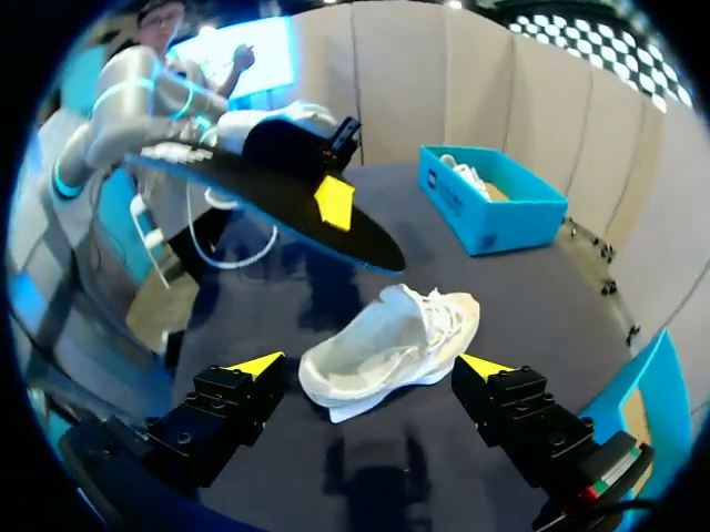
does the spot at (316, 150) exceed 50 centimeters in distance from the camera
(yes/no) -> no
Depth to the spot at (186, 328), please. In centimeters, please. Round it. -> around 37 centimeters
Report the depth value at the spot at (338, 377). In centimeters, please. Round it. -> around 25 centimeters
